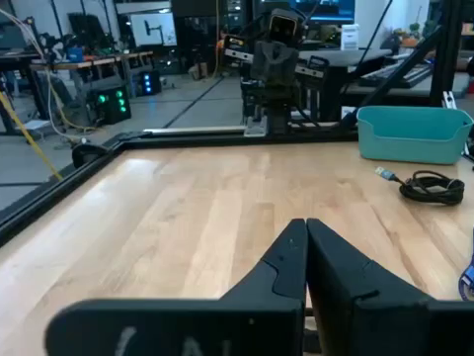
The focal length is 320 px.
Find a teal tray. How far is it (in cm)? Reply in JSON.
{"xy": [433, 141], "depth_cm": 56.7}
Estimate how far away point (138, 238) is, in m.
0.406
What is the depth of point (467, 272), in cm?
31.3
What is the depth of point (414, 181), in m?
0.482
